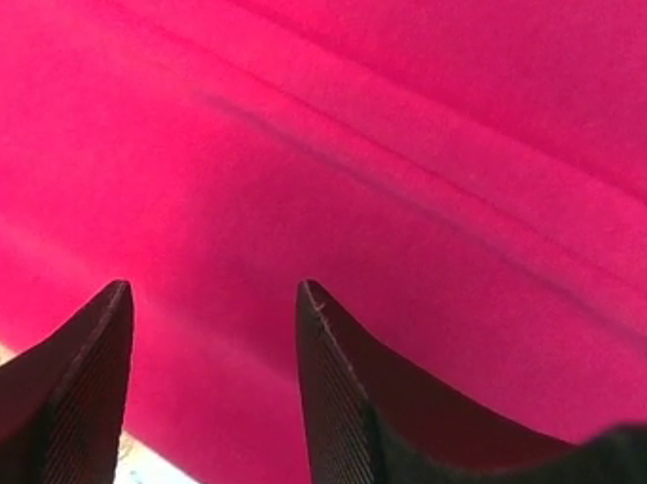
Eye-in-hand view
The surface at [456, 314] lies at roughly 16.5 cm from the camera.
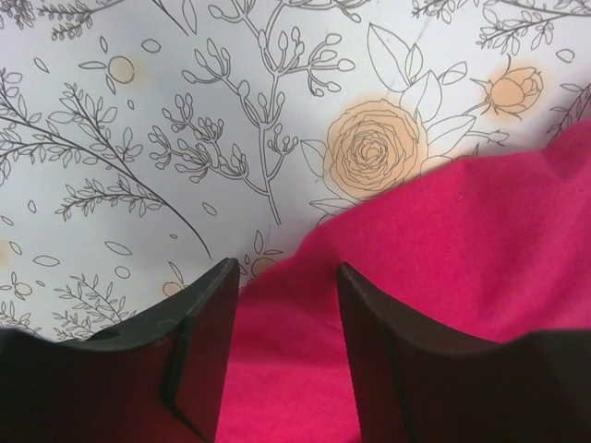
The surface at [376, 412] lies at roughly 8.1 cm from the camera.
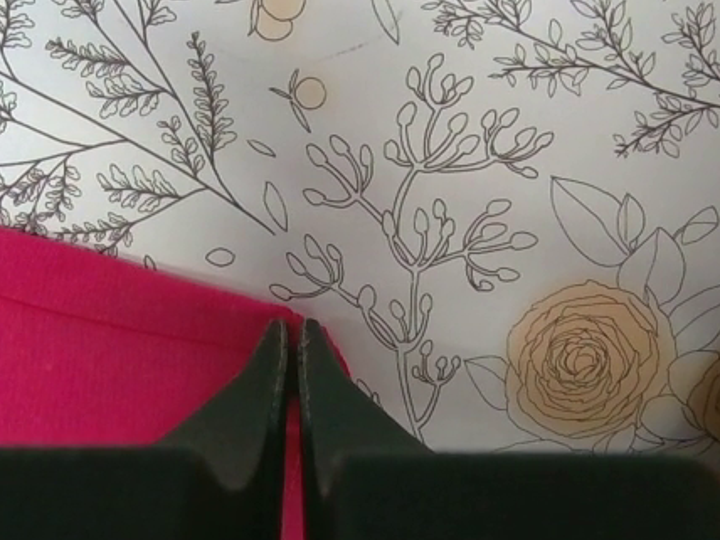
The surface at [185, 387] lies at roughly 15.4 cm from the camera.
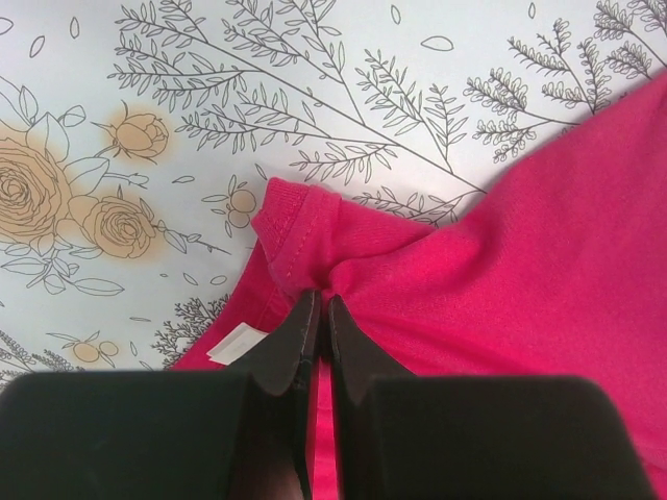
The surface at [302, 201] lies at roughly 15.2 cm from the camera.
